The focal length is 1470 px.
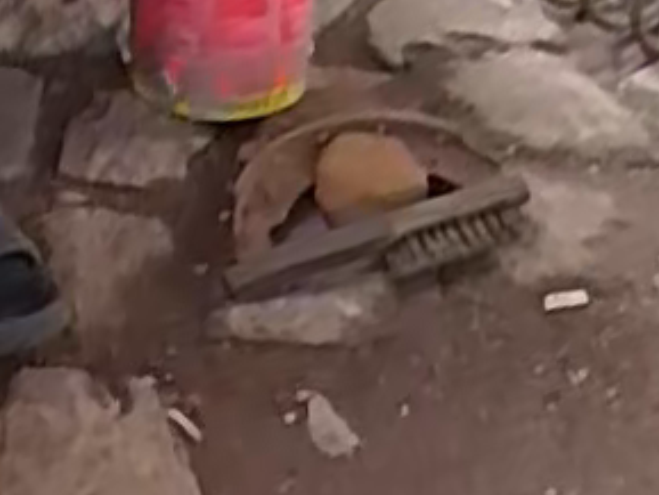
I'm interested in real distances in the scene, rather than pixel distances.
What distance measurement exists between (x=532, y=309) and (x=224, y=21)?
12.37 inches

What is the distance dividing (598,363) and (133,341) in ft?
1.028

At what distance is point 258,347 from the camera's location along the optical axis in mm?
1006

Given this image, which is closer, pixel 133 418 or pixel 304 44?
pixel 133 418

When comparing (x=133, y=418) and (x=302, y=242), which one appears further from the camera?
(x=302, y=242)

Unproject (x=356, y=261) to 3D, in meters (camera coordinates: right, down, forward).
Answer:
(0.018, 0.010, 1.041)

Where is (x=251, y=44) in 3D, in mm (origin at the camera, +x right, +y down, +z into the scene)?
(-60, -158, 1145)

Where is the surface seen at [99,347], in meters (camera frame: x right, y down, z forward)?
(-0.158, 0.069, 1.000)

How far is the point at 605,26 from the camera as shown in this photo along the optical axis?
1.332 metres

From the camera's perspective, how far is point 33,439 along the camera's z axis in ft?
2.977

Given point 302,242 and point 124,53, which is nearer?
point 302,242

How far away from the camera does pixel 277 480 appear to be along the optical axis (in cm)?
92.2

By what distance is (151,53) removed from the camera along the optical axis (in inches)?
45.73

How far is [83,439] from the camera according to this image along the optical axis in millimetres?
896

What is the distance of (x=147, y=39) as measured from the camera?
1.142m

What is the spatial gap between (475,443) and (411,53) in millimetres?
419

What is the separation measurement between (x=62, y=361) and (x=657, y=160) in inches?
19.66

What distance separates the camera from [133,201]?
1.103 m

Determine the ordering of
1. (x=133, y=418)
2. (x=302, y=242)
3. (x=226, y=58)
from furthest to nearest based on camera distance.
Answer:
(x=226, y=58) > (x=302, y=242) > (x=133, y=418)

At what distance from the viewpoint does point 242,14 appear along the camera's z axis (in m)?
1.115

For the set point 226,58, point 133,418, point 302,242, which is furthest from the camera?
point 226,58

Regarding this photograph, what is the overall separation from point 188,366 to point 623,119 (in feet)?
1.433

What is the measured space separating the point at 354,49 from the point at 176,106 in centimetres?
17.9
